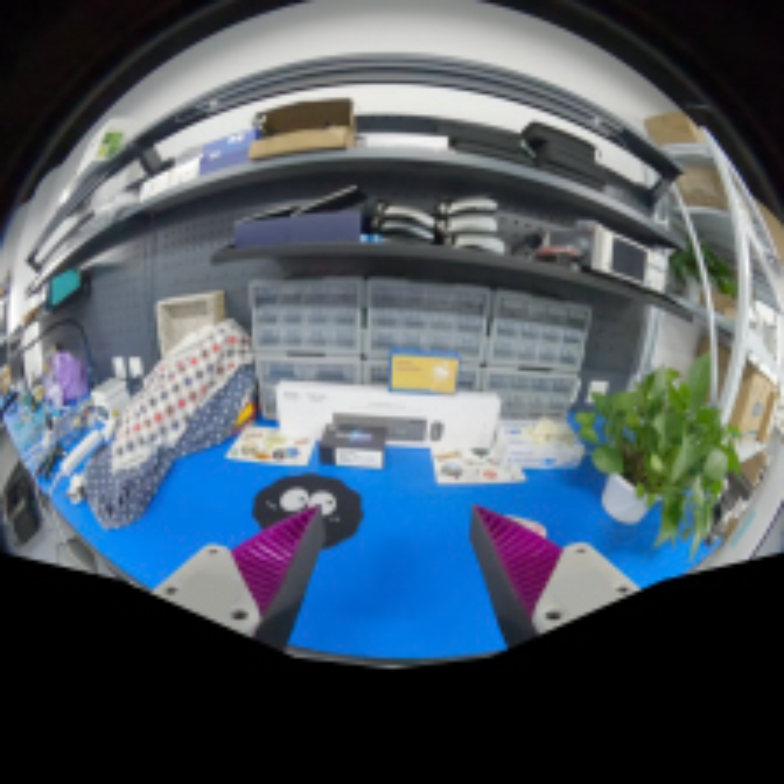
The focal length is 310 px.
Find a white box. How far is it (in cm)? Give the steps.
Position in the image: (470, 421)
Edge pixels: (276, 409), (496, 422)
Size in pixels = √((496 − 276)² + (422 − 409)²) = 220 px
True size ≈ 54.3 cm
Depth = focal length × true size ÷ size in pixels = 310 × 54.3 ÷ 220 = 76.5 cm
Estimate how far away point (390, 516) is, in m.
0.537
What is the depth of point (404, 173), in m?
0.666
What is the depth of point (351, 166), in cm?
58.4
